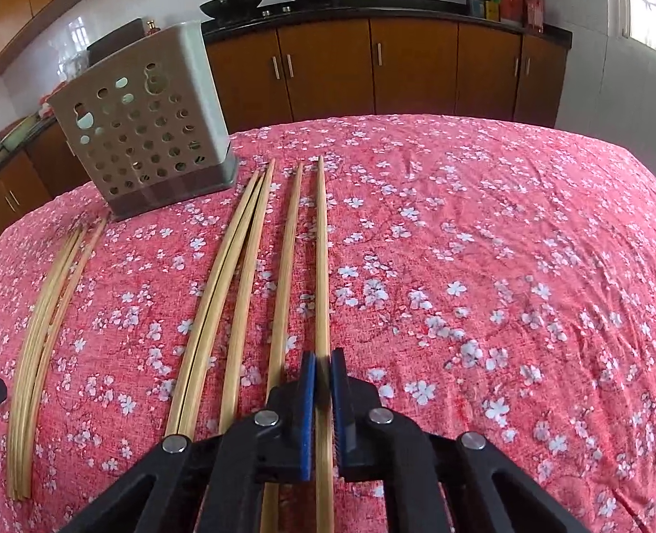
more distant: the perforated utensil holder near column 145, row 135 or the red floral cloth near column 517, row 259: The perforated utensil holder.
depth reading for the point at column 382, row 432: 2.7 in.
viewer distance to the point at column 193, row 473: 2.3 in.
